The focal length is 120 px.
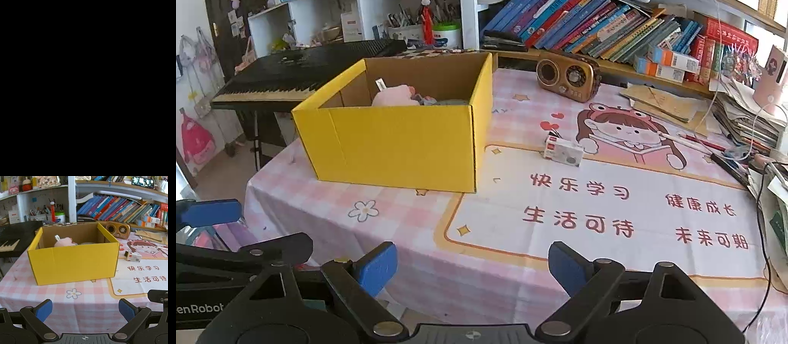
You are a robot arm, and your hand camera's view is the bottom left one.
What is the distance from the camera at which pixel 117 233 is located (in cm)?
64.3

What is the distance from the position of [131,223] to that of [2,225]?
1.084 m

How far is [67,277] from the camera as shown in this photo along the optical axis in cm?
33.7

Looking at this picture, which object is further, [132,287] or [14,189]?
[14,189]

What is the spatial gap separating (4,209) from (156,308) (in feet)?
4.581

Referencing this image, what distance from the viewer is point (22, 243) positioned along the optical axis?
0.580 meters

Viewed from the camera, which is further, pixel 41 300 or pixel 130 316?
pixel 41 300

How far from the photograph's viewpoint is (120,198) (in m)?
0.753

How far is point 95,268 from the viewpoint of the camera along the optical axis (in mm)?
338

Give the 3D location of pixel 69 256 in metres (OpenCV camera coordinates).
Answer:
(-0.037, -0.010, 0.303)

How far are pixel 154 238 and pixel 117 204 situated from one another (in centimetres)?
34.5

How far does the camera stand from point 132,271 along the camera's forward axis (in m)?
0.398

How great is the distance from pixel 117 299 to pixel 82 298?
9.3 cm

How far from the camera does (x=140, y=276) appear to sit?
1.230 feet

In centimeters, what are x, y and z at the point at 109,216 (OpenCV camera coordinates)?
(18.4, -32.2, 82.4)

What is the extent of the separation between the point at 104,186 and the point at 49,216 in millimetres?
479

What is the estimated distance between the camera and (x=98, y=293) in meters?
0.313

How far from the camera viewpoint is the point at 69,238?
43.1 centimetres

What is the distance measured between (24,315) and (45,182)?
0.786 meters

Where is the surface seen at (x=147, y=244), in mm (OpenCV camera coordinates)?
(349, -92, 604)

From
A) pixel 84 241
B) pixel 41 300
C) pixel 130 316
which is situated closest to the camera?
pixel 130 316

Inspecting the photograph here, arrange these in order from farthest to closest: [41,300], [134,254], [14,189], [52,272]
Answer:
[14,189]
[134,254]
[52,272]
[41,300]

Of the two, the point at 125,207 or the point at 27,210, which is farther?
the point at 27,210
